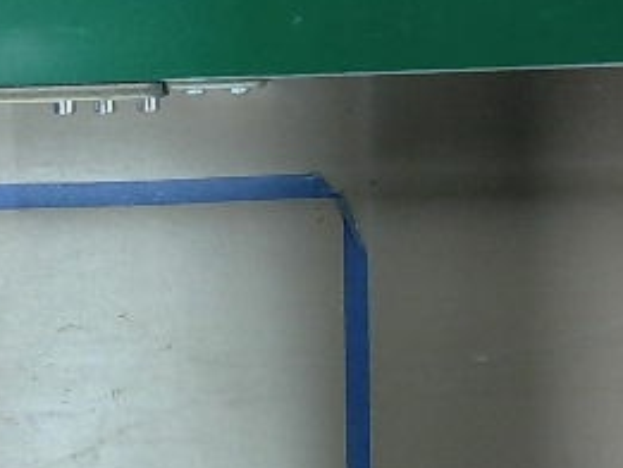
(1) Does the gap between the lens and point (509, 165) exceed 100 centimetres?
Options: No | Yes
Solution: No
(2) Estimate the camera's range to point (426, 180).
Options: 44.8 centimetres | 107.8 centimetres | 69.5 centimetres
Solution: 44.8 centimetres
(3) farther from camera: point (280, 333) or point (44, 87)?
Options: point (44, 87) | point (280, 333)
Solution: point (280, 333)
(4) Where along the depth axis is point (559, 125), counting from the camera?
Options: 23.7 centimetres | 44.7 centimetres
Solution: 44.7 centimetres
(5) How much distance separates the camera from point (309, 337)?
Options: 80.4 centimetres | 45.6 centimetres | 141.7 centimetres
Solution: 45.6 centimetres
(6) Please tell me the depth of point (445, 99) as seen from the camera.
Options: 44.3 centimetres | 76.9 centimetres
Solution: 44.3 centimetres
